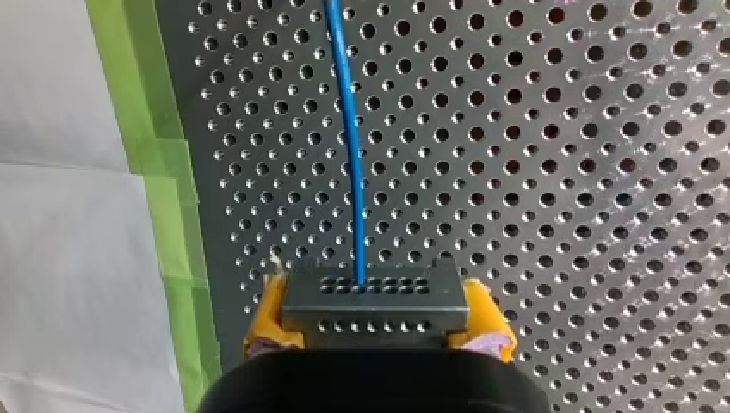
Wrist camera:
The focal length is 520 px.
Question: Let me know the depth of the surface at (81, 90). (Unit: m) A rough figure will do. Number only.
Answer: 0.36

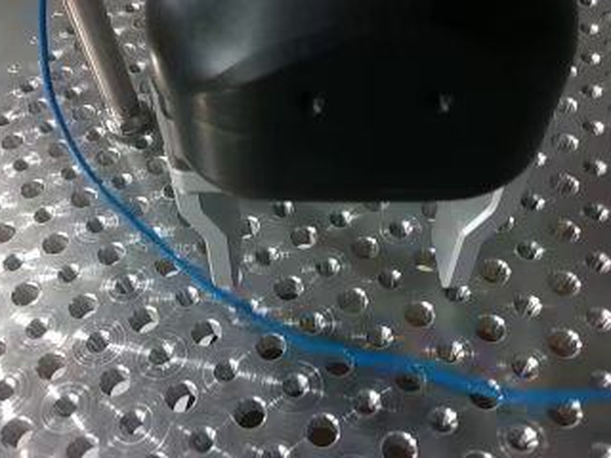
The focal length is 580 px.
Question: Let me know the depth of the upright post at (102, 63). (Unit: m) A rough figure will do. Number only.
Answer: 0.20

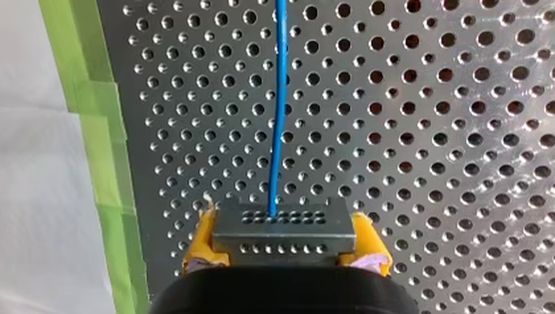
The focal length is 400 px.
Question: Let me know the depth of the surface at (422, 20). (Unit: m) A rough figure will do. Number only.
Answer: 0.24

